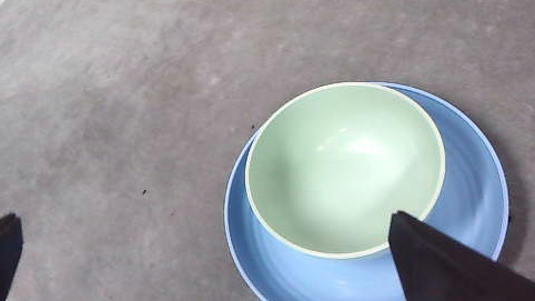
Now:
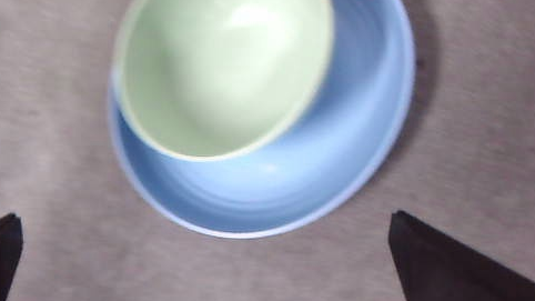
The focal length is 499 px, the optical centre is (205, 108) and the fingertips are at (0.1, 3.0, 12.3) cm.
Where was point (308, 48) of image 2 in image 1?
[411, 185]
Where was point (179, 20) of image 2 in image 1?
[299, 137]
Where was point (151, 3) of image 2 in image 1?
[279, 118]
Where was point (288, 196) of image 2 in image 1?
out of view
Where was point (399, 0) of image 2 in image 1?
[498, 162]
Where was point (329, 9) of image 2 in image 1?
[443, 153]
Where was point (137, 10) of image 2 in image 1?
[267, 120]
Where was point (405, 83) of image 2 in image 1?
[502, 231]
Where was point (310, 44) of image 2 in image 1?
[414, 183]
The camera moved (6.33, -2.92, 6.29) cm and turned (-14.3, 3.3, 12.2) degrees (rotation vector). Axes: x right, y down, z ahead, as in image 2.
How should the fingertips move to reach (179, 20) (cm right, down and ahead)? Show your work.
Same point in image 1: (299, 137)
Lens distortion: small
Without the rotation = (299, 137) rotated by (14.3, -3.3, -12.2) degrees = (262, -5)
Disparity in x = 262 - 179 = 83 px
Pixels from centre = 262 - 205 = 57 px
Depth = (focal length * move right - pixels from centre * move ahead) / disparity = (499 * 6.33 - 57 * 6.29) / 83 = (3158.67 - 358.53) / 83 = 2800.14 / 83 = 33.7 cm
Right of the camera = (x - centre x) * depth / focal length = (179 - 205) * 33.7 / 499 = -1.8 cm
Down from the camera = (y - centre y) * depth / focal length = (20 - 108) * 33.7 / 499 = -5.9 cm
From the fingertips = (right, down, depth) - fingertips = (-1.8, -5.9, 33.7) - (0.1, 3.0, 12.3) = (-1.9, -8.9, 21.4) cm
If I closed now, would that point be between the fingertips? no
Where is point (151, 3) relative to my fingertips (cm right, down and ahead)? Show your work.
Same point in image 1: (279, 118)
Lens distortion: small
Without the rotation = (279, 118) rotated by (14.3, -3.3, -12.2) degrees = (239, -21)
Disparity in x = 239 - 151 = 88 px
Pixels from centre = 239 - 205 = 34 px
Depth = (focal length * move right - pixels from centre * move ahead) / disparity = (499 * 6.33 - 34 * 6.29) / 88 = (3158.67 - 213.86) / 88 = 2944.81 / 88 = 33.5 cm
Right of the camera = (x - centre x) * depth / focal length = (151 - 205) * 33.5 / 499 = -3.6 cm
Down from the camera = (y - centre y) * depth / focal length = (3 - 108) * 33.5 / 499 = -7.0 cm
From the fingertips = (right, down, depth) - fingertips = (-3.6, -7.0, 33.5) - (0.1, 3.0, 12.3) = (-3.7, -10.0, 21.2) cm
If I closed now, would that point be between the fingertips? no
